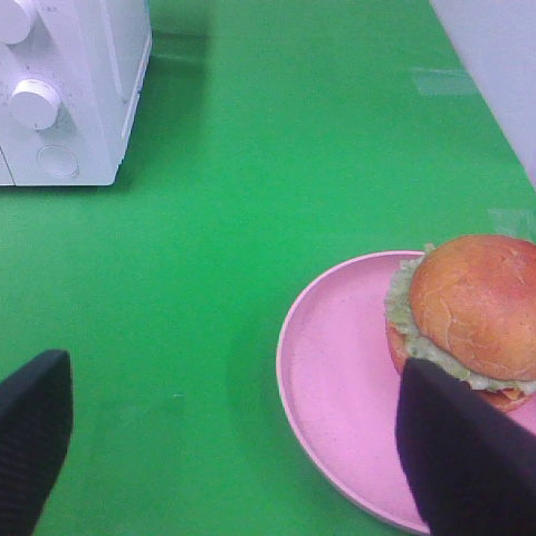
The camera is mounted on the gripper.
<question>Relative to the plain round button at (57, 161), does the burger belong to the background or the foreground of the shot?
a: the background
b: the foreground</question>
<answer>b</answer>
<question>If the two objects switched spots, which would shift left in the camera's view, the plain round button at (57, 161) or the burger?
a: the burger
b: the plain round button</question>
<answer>a</answer>
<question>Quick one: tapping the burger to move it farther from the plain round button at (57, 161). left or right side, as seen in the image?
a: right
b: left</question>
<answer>b</answer>
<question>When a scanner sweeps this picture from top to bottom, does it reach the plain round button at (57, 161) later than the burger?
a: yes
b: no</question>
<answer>b</answer>
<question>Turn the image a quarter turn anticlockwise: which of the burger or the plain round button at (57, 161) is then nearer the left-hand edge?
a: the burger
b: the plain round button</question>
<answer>b</answer>
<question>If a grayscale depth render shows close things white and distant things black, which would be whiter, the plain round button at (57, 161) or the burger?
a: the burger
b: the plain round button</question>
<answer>a</answer>
